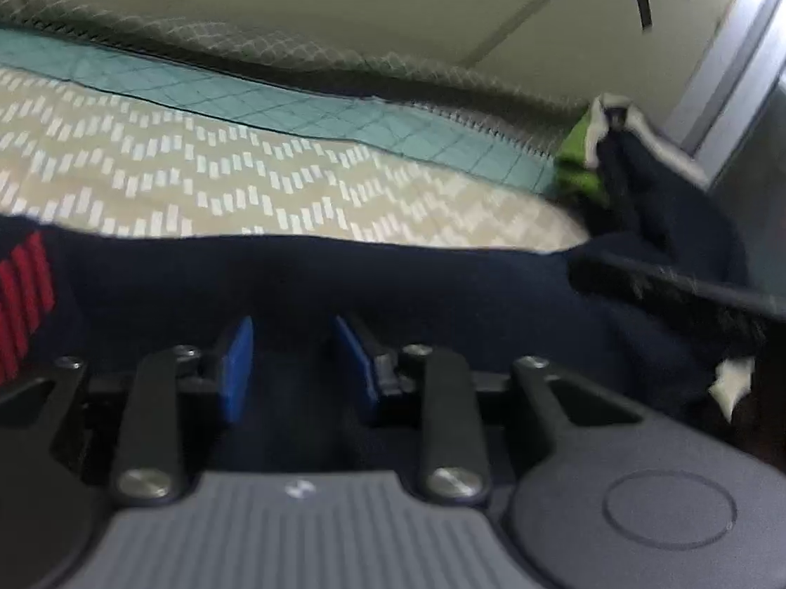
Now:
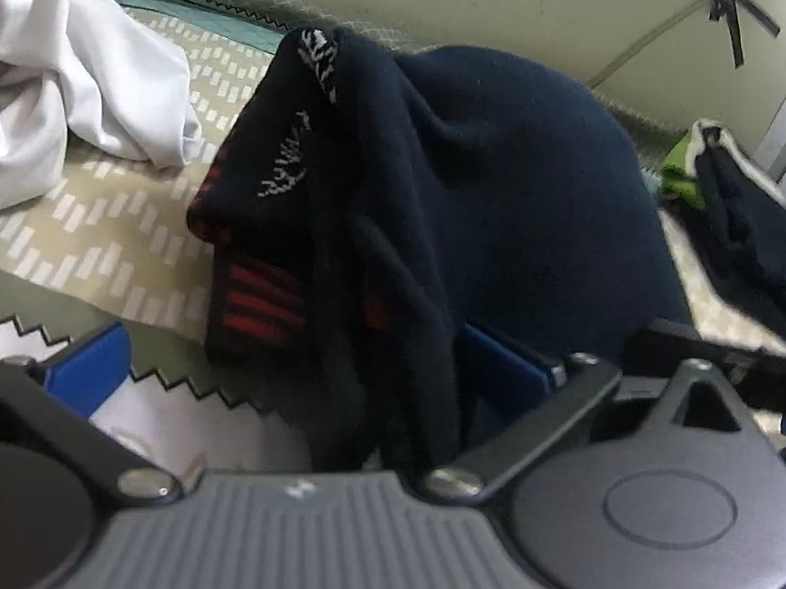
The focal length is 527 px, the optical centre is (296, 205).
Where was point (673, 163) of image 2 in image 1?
[571, 152]
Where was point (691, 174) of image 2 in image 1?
[592, 163]
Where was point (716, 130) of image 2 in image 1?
[621, 111]
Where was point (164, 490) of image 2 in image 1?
on the gripper
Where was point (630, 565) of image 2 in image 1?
on the gripper
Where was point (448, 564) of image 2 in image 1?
on the gripper
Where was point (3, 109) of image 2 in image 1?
out of view
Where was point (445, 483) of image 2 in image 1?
on the gripper
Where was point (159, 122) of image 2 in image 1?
out of view
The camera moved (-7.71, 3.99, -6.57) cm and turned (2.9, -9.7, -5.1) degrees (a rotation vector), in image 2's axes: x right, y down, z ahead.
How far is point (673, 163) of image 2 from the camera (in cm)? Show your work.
Match in image 1: (571, 152)
Lens distortion: too large to triangulate
Estimated depth ≈ 42.0 cm
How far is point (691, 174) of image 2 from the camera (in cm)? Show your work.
Match in image 1: (592, 163)
Lens distortion: too large to triangulate
Estimated depth ≈ 40.2 cm
